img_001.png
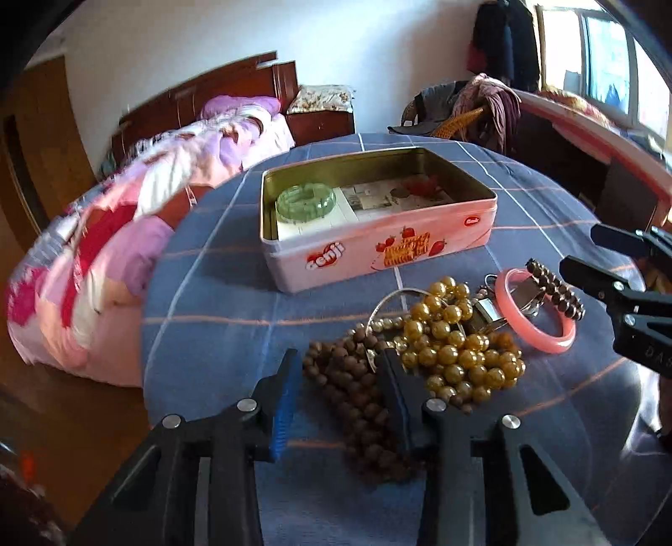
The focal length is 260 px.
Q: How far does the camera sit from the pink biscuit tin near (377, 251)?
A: 18.1 cm
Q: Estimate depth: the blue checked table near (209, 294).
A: 18.9 cm
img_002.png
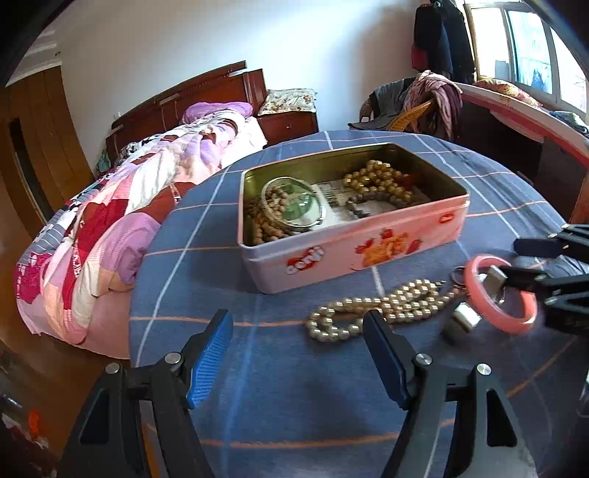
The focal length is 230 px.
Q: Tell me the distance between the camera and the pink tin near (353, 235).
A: 14.8 cm
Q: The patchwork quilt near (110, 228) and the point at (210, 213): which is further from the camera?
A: The patchwork quilt near (110, 228)
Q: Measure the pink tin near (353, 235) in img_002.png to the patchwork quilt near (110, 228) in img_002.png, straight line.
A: 55.8 cm
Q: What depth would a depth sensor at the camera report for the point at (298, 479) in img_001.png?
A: 9.6 cm
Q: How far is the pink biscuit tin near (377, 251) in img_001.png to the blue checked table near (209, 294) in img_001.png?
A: 13.5 cm
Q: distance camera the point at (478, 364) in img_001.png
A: 12.2 cm
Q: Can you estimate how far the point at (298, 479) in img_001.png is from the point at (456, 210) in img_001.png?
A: 19.6 cm
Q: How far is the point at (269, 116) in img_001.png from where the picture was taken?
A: 137.3 cm
